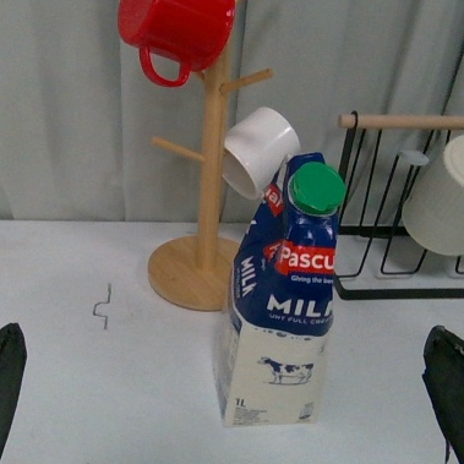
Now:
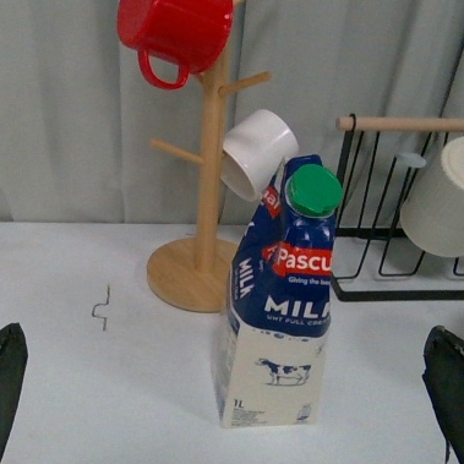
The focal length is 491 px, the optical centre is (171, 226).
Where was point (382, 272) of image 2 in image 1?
[384, 270]
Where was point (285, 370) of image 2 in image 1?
[288, 369]
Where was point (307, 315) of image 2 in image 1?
[310, 313]
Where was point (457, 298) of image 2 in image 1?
[459, 296]
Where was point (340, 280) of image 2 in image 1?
[342, 279]
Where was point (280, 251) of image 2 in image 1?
[283, 250]
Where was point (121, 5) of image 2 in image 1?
[122, 2]
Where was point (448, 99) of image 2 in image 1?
[450, 97]
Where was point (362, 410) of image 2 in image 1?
[365, 409]
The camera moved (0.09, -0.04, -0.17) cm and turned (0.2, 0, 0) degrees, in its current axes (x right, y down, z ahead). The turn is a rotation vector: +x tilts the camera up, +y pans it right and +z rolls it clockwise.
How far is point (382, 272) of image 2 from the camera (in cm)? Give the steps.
Match in image 1: (384, 270)
Lens distortion: small
Without the rotation = (384, 270) rotated by (-0.2, 0, 0) degrees = (384, 272)
Shift in x = 384 - 382 = 2 px, too small to triangulate
Depth ≈ 55.3 cm
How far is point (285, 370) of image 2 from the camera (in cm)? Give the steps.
Match in image 1: (288, 369)
Lens distortion: small
Without the rotation = (288, 369) rotated by (-0.2, 0, 0) degrees = (288, 371)
Shift in x = 288 - 285 = 3 px, too small to triangulate
Depth ≈ 34.2 cm
